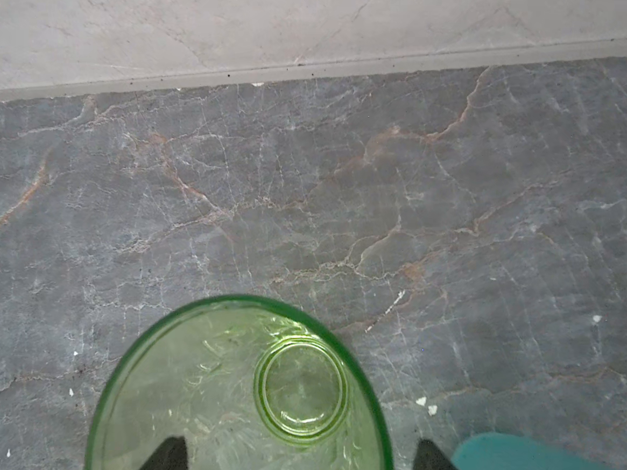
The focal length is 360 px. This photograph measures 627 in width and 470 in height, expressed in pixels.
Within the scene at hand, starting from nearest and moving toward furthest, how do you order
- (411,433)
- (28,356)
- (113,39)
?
(411,433) → (28,356) → (113,39)

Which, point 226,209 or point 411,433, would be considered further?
point 226,209

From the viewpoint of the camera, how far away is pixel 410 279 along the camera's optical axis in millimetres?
233

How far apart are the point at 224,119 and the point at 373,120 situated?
0.364 ft

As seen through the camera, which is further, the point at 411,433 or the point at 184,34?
the point at 184,34

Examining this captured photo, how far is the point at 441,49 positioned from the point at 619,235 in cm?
16.1

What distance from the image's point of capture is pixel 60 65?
0.293 m

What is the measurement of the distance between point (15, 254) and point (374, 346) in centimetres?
27.6

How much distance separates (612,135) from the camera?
0.240 m

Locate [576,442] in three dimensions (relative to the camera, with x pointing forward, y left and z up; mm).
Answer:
(204, -145, -108)

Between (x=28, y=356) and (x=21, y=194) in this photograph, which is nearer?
(x=28, y=356)

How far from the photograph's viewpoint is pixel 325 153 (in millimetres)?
259

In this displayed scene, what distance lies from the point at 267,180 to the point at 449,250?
13.1 centimetres

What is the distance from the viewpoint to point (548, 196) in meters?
0.236

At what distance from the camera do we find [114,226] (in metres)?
0.265

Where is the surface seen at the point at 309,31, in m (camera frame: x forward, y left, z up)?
(0.264, 0.004, 0.136)

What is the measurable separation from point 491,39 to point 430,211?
12.5 centimetres

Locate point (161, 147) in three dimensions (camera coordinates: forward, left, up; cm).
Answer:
(27.5, 11.7, 6.2)

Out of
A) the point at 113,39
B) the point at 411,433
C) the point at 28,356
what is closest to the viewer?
the point at 411,433

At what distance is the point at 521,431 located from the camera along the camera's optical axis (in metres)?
0.207

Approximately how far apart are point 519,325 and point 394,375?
79 mm

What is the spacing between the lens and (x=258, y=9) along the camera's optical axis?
0.818ft

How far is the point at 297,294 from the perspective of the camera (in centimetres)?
23.9
